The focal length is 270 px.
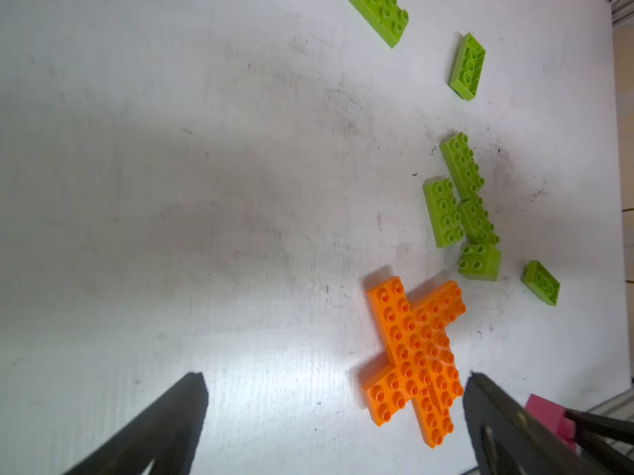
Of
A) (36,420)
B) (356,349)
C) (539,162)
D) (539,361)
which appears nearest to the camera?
(36,420)

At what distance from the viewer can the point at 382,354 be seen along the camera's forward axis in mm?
236

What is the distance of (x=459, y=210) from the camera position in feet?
0.909

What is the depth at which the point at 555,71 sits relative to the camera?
1.262 ft

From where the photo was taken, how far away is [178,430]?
0.083 meters

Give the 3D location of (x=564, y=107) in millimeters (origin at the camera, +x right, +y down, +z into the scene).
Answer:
(391, -192, 390)

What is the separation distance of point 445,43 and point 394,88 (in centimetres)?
10.2

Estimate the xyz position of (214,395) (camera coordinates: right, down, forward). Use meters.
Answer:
(-0.067, 0.098, 0.181)

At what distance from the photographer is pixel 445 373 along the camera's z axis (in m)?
0.242

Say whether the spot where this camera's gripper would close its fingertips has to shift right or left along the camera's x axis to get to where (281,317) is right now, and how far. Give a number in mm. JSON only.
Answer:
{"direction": "left", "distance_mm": 33}

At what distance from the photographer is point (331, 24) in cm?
23.0

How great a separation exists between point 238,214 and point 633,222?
77.0cm

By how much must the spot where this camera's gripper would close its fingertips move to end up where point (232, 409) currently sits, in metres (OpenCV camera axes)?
(-0.063, 0.059, 0.090)

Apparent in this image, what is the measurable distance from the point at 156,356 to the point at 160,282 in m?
0.042

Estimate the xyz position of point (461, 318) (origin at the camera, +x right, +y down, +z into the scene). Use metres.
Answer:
(0.157, 0.082, 0.277)

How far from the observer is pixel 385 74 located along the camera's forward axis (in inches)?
9.90

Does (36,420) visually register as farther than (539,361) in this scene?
No

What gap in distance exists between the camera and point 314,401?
0.208 meters

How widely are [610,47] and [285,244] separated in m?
0.745

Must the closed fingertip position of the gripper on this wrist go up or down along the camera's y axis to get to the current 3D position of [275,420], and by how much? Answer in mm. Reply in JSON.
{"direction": "down", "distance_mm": 74}

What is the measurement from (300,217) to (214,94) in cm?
10.0

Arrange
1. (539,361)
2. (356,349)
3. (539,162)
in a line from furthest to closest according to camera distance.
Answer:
(539,162) > (539,361) > (356,349)

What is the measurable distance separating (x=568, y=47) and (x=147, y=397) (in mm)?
686

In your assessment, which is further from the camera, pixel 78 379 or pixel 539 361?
pixel 539 361

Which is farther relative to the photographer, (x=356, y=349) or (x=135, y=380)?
(x=356, y=349)

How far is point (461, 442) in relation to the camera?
0.269 metres

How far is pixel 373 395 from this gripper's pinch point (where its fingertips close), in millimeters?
138
